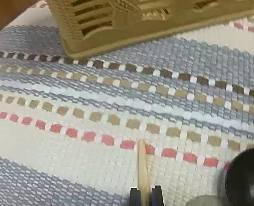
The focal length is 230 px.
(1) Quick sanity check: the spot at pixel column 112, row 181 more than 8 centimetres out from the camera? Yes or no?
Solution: yes
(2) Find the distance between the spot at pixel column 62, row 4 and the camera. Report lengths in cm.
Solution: 13.4 centimetres
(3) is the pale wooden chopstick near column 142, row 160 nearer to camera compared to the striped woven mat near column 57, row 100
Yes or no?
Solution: yes
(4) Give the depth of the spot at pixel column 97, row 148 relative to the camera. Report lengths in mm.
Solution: 142 millimetres
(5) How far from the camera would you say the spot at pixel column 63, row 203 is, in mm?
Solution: 128 millimetres
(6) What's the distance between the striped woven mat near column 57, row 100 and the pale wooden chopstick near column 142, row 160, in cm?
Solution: 7.6 centimetres
